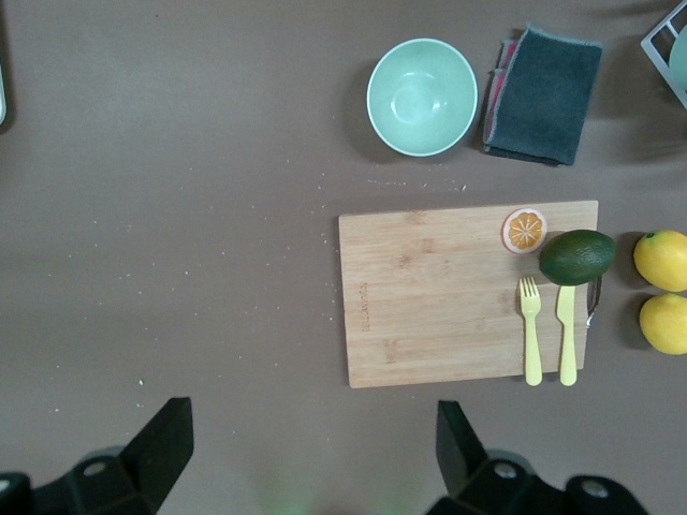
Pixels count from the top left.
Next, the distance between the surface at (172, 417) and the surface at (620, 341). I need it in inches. The distance separating the surface at (172, 417) and the surface at (620, 341) is roughly 24.9 in.
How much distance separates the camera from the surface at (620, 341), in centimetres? The distance between the lens and the surface at (620, 341) is 57.9 cm.
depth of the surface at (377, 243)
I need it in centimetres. Seen from the camera, the surface at (377, 243) lies at a depth of 51.8 cm.
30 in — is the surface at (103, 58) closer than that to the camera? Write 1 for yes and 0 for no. 1
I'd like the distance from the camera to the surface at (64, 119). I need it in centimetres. The depth of the surface at (64, 119) is 48.2 cm.
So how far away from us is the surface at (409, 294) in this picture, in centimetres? From where the picture was taken, the surface at (409, 294) is about 53.5 cm away.
